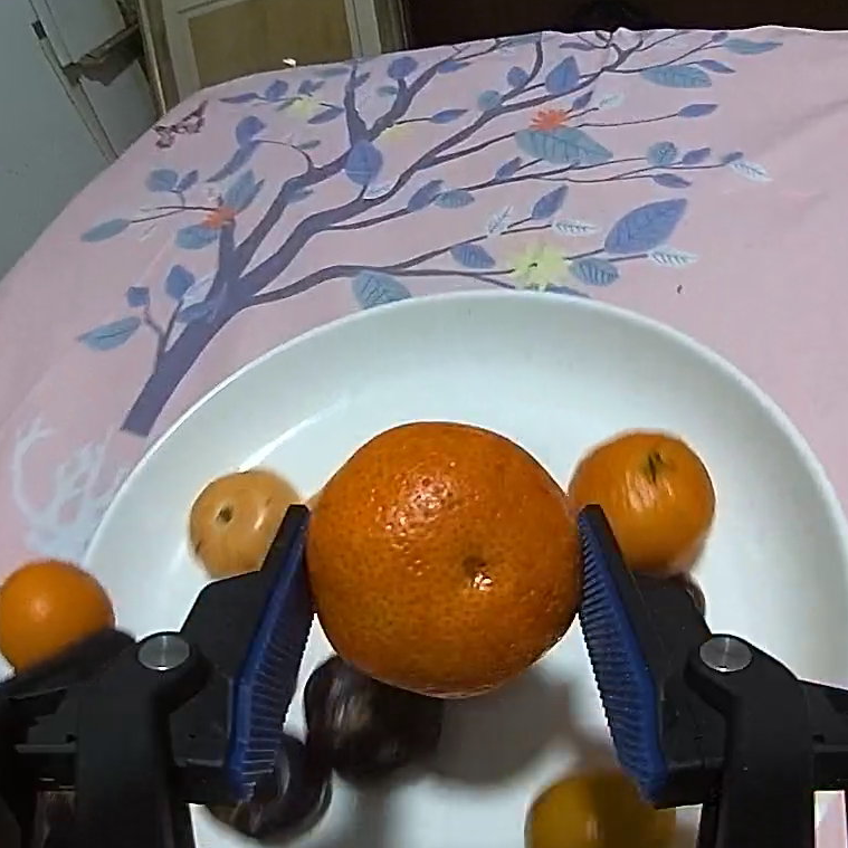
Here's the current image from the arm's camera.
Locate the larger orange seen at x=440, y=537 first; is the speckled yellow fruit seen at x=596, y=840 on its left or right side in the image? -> Right
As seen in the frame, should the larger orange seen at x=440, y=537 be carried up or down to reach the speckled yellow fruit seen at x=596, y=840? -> Down
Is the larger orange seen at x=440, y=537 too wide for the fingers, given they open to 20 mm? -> Yes
